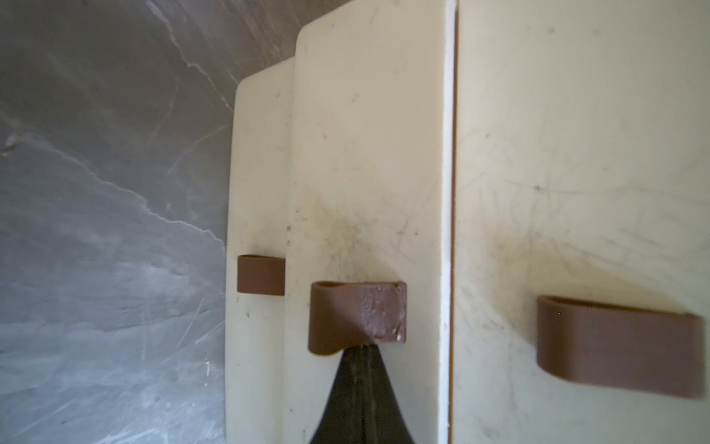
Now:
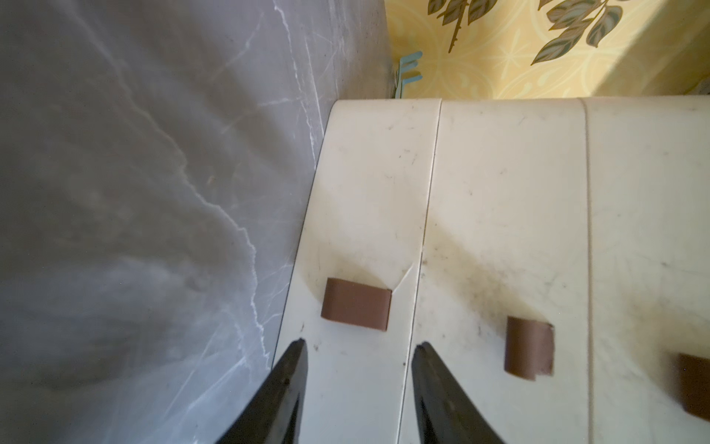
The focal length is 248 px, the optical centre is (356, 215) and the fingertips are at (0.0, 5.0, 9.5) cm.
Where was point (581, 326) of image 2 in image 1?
[434, 279]
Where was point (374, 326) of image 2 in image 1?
[276, 293]
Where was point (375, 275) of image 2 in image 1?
[278, 246]
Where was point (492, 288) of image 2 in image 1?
[347, 246]
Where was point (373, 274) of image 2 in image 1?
[276, 246]
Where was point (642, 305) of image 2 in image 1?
[507, 243]
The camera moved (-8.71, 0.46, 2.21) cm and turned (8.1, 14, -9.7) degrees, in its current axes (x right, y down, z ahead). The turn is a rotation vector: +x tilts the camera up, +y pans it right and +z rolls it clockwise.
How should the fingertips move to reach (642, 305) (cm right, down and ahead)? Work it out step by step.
Match in image 1: (507, 243)
Lens distortion: small
Without the rotation = (507, 243) rotated by (-8.1, -14, 9.7) degrees = (428, 293)
Parallax in x = 428 - 642 = -214 px
Pixels from centre = 428 - 356 = 72 px
Depth = (focal length × move right - pixels from centre × move ahead) / parallax = (248 × (-8.71) - 72 × 2.21) / (-214) = (-2160.08 - 159.12) / (-214) = -2319.2 / (-214) = 10.8 cm
Right of the camera ≈ 12.5 cm
Down from the camera ≈ 3.7 cm
From the fingertips = (right, down, depth) - fingertips = (12.5, 3.7, 10.8) - (0.0, 5.0, 9.5) = (12.5, -1.3, 1.3) cm
Is that point where the fingertips would close? no
